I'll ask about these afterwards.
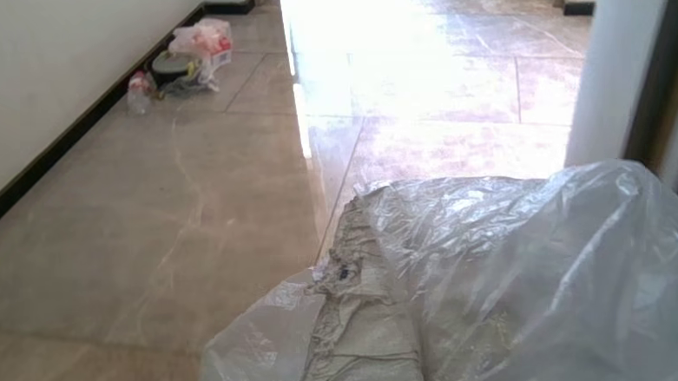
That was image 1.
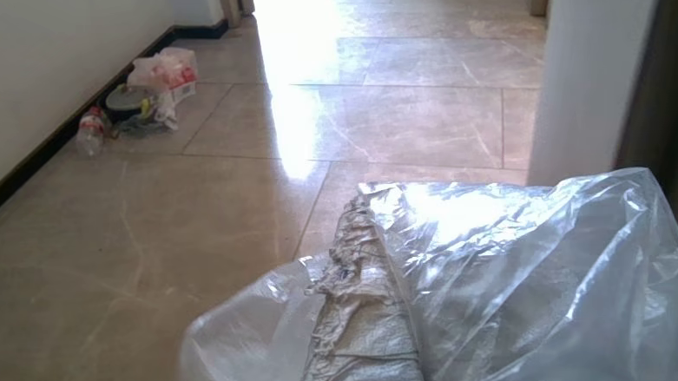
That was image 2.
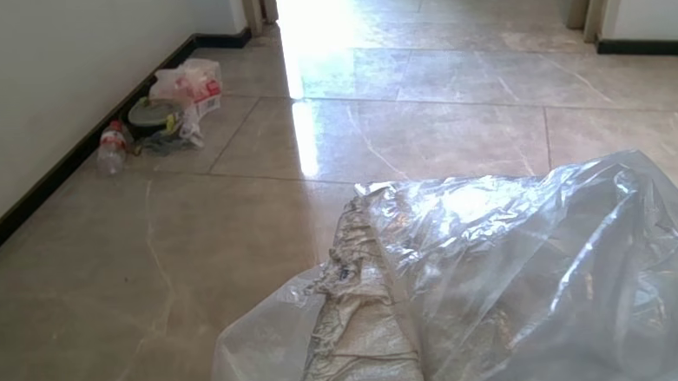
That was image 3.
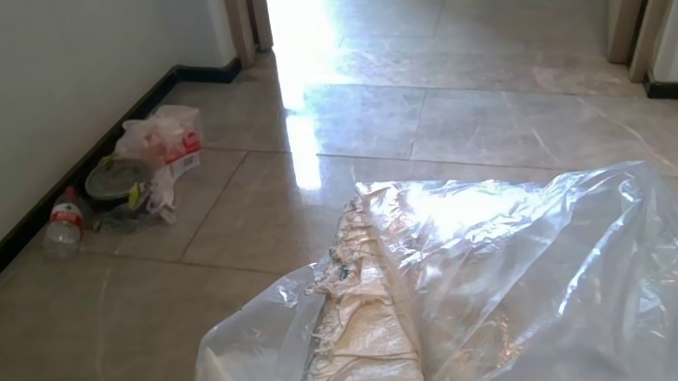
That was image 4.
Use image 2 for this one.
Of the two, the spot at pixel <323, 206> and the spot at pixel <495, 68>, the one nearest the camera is the spot at pixel <323, 206>.
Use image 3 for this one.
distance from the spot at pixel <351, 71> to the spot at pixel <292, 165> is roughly 0.53 meters
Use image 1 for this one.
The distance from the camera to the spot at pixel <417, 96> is 1.61 meters.
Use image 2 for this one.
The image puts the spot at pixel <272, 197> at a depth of 1.29 meters.
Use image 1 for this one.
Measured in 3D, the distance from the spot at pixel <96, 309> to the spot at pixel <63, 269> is 0.16 meters.
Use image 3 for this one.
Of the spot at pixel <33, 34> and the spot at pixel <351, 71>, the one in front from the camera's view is the spot at pixel <33, 34>.
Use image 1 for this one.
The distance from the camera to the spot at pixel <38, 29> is 1.42 meters.
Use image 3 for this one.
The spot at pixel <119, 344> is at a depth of 0.97 meters.
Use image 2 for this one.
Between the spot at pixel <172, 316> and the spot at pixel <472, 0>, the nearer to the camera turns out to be the spot at pixel <172, 316>.
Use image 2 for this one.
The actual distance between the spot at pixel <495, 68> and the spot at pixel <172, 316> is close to 1.22 meters.
